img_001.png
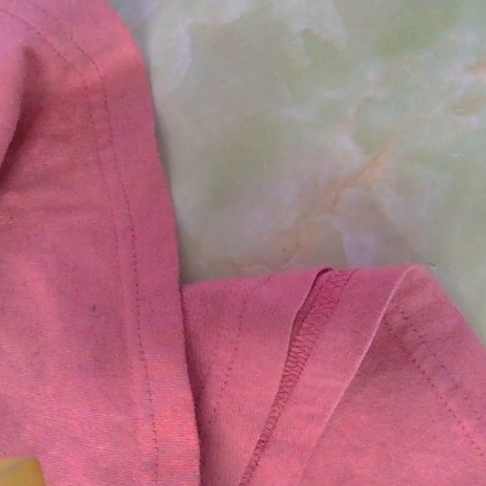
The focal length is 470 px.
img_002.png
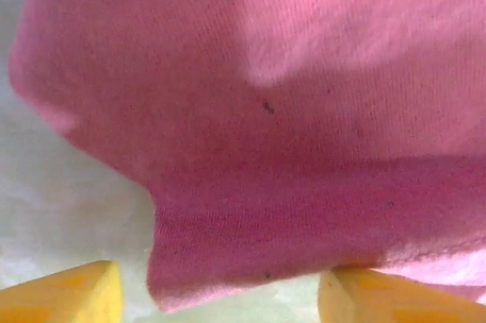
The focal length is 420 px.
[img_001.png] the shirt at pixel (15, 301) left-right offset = 8.7 centimeters to the left
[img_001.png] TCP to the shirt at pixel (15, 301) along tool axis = 7.7 centimeters
